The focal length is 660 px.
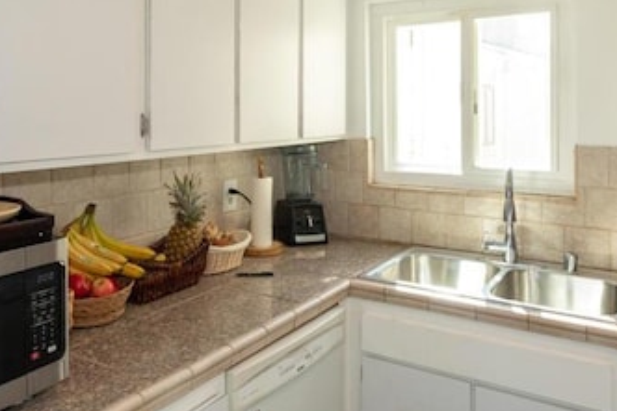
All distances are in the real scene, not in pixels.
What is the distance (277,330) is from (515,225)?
1192 millimetres

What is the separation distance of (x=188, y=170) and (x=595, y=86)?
1463 mm

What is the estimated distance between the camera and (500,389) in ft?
6.35

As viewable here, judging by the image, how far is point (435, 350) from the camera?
2032 mm

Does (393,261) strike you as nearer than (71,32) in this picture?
No

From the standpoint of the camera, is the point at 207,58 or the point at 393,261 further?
the point at 393,261

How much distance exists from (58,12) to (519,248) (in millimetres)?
1819

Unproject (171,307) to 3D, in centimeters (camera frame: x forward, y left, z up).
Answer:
(186, 39, -29)

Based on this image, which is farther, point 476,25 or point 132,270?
point 476,25

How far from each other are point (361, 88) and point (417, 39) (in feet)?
0.98

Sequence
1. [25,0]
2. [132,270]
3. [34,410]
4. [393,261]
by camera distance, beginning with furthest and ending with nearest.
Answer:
1. [393,261]
2. [132,270]
3. [25,0]
4. [34,410]

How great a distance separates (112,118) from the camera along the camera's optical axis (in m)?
1.67

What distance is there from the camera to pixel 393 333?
6.90ft

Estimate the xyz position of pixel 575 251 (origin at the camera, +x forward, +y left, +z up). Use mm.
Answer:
(2425, -960, -171)

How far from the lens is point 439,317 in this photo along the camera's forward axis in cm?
203

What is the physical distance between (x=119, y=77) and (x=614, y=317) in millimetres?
1506

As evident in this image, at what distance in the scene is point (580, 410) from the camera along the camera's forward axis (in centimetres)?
182

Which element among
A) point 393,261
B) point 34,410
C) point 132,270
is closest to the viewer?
point 34,410

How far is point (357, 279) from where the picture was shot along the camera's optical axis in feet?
7.16

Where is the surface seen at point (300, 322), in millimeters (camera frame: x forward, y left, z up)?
(1868, 26, -336)

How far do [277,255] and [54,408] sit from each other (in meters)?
1.39

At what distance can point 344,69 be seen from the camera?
286 cm

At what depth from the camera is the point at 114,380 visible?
134cm
